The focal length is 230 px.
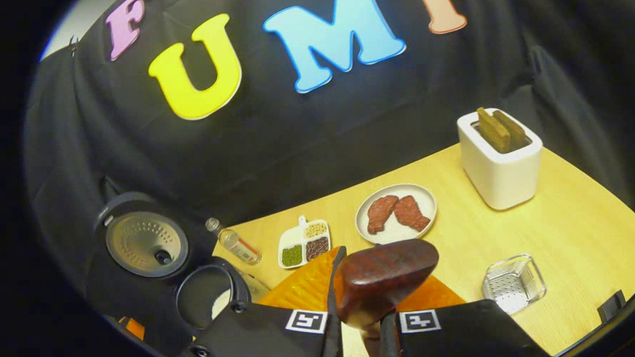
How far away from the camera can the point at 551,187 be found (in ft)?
1.01

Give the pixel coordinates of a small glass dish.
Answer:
(513,282)

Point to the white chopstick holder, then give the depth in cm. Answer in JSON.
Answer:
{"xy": [500, 161], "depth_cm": 29.8}

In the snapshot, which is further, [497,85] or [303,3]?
[497,85]

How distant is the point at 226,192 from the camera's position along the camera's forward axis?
0.77 metres

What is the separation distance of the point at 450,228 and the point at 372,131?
408 mm

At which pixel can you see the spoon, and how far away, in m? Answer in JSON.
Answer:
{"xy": [388, 276], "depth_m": 0.059}

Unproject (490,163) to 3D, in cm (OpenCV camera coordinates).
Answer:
(30.9, -2.2, 32.5)

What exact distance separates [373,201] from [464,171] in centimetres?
26.7

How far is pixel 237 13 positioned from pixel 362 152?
2.115 feet

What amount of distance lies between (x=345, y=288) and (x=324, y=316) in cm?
2.3

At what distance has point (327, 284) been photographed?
102 mm

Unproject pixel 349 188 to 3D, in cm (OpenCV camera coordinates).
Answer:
(9.9, 3.8, 71.3)

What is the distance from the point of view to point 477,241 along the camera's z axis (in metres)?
0.35

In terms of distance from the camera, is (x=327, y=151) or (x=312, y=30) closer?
(x=312, y=30)

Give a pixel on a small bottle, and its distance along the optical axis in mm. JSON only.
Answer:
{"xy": [238, 244], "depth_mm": 581}

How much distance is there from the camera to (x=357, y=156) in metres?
0.72

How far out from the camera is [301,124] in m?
0.66

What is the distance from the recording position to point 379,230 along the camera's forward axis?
0.51m

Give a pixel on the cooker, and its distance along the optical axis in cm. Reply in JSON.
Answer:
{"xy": [202, 291], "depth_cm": 44.5}

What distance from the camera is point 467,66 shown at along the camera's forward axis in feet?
1.84

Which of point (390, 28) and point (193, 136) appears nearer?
point (390, 28)
